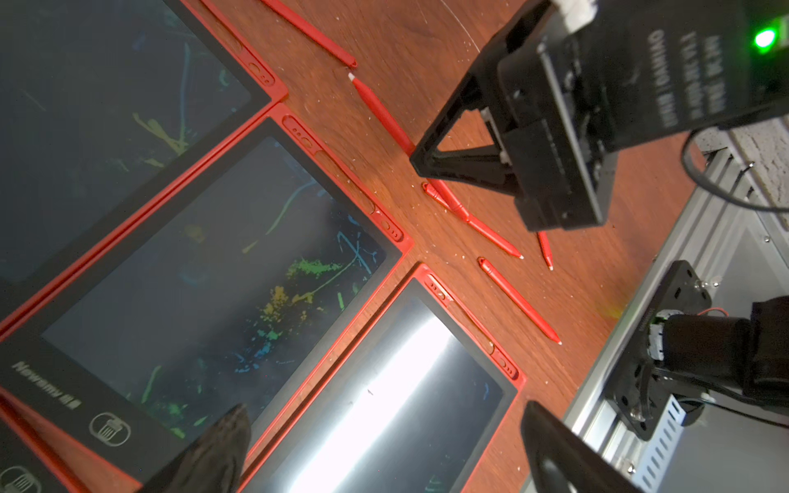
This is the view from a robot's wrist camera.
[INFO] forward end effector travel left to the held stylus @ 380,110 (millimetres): 190
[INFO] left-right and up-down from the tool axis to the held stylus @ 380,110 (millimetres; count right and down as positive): -7, -83
